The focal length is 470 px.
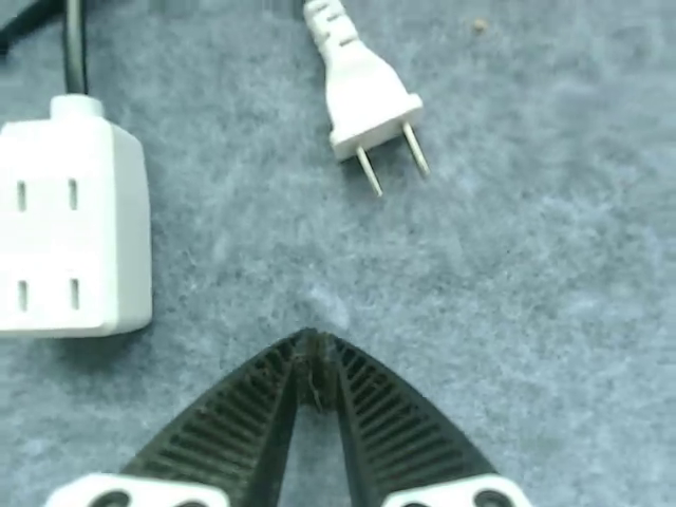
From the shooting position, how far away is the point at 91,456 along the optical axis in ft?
0.406

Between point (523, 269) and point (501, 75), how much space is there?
0.051 m

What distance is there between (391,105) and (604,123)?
0.057 m

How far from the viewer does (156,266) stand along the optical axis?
12.6 centimetres

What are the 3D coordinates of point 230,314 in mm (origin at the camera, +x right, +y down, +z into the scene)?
(-31, 16, 125)

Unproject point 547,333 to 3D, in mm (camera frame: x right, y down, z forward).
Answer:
(51, 20, 123)

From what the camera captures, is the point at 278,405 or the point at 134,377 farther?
the point at 134,377

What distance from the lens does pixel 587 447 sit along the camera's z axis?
0.122 metres

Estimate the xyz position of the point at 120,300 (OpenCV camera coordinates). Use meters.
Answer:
(-0.052, 0.011, 0.109)

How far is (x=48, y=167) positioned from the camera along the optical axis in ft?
0.355

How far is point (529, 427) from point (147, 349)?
0.330 feet

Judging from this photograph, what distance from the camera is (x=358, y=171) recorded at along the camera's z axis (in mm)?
125

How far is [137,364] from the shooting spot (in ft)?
0.409

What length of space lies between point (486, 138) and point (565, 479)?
0.089 metres

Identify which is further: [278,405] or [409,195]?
[409,195]

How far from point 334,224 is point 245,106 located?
3.9 cm

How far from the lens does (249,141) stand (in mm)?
126

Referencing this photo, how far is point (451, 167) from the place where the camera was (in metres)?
0.124

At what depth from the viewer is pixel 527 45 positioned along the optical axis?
124 mm

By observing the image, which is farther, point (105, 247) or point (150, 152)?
point (150, 152)

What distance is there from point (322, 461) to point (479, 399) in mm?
43
